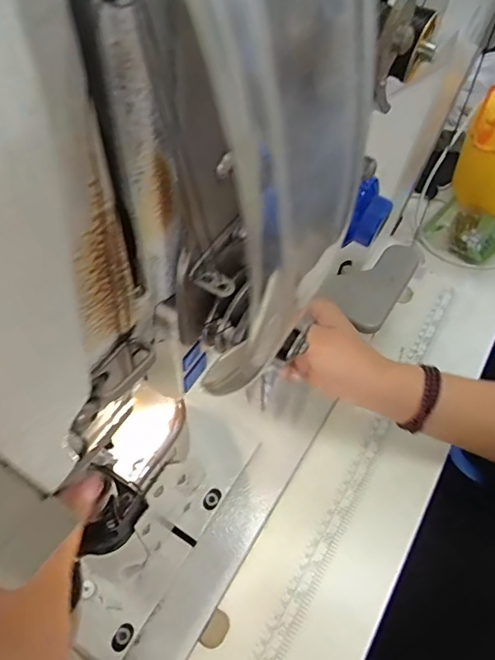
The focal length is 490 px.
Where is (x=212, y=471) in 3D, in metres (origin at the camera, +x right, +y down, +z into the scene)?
(-0.030, 0.122, 0.424)

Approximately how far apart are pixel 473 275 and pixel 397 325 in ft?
0.368

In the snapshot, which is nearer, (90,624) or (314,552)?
(90,624)

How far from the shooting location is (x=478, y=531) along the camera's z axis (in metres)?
0.531

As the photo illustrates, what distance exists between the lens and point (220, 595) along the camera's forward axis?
383 millimetres

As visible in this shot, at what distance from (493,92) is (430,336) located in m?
0.255

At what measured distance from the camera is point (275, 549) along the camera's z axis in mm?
399

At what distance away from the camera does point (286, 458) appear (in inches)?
16.98

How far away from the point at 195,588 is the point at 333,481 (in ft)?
0.464

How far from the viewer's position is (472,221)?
1.870ft

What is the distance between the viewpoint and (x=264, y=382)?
1.248 ft

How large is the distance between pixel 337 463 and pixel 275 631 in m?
0.140

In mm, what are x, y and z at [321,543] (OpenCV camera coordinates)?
(61, 174, 398)

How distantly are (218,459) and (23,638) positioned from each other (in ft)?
0.810

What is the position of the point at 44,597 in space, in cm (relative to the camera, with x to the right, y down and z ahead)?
(-8.0, 10.6, 19.7)

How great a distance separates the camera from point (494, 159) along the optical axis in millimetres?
516

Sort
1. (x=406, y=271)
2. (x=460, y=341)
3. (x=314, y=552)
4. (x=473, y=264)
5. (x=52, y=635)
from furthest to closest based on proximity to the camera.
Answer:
(x=473, y=264) > (x=460, y=341) > (x=406, y=271) > (x=314, y=552) > (x=52, y=635)

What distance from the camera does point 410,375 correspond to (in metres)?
0.375

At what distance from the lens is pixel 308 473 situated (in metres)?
0.430

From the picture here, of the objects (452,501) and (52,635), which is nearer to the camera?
(52,635)

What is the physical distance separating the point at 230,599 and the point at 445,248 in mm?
435

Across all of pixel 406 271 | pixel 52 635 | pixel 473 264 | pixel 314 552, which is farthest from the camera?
pixel 473 264

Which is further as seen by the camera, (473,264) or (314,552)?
(473,264)
